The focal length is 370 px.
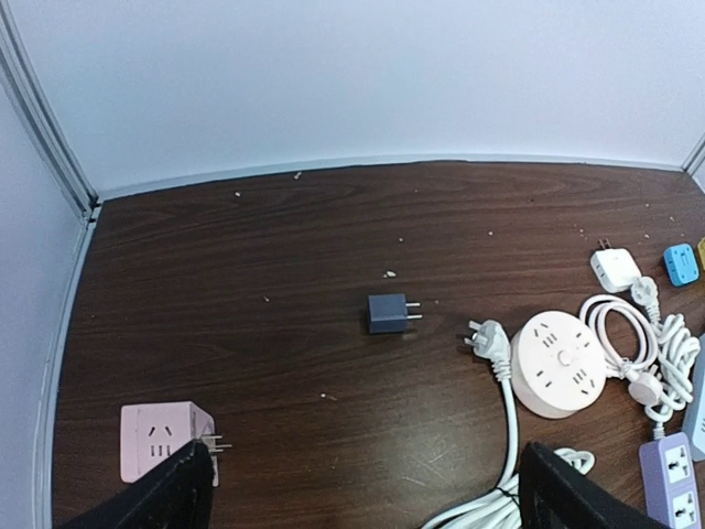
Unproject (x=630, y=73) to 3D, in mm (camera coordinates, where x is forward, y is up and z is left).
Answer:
(416, 317, -421)

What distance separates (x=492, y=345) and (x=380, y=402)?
110mm

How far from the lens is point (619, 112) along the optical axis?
1.573 ft

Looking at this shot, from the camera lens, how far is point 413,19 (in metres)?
0.346

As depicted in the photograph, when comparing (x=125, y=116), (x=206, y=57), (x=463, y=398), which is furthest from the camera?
(x=125, y=116)

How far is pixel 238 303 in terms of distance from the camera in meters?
0.352

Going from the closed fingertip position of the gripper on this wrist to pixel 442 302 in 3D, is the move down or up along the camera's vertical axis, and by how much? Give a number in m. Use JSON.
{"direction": "up", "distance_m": 0.026}

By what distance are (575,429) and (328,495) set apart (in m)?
0.234

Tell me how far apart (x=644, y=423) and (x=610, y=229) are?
0.908ft

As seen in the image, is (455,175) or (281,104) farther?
(455,175)

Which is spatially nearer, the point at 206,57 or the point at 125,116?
the point at 206,57

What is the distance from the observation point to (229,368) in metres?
0.313

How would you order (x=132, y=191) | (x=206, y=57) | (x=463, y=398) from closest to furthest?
1. (x=463, y=398)
2. (x=206, y=57)
3. (x=132, y=191)

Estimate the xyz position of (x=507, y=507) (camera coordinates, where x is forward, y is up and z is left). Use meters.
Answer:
(0.234, -0.180, -0.113)

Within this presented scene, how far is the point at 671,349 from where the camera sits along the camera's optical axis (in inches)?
12.17

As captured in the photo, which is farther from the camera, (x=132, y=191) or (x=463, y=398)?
(x=132, y=191)

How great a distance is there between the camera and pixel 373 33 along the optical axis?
0.356m

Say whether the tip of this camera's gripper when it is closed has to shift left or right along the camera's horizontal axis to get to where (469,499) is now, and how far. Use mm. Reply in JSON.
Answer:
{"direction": "right", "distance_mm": 88}

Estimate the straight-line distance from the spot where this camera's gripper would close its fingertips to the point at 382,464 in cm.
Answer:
20.9

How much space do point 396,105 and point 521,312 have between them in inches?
11.56

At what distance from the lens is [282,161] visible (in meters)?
0.478

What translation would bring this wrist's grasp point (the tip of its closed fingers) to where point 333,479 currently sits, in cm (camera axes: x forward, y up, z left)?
(17.3, -11.1, 2.4)

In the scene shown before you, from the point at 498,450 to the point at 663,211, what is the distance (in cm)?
52.4

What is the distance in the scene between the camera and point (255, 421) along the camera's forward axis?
28.9cm

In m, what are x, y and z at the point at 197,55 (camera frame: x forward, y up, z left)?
(0.334, 0.243, 0.182)

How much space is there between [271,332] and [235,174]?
23.9cm

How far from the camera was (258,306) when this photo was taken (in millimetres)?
351
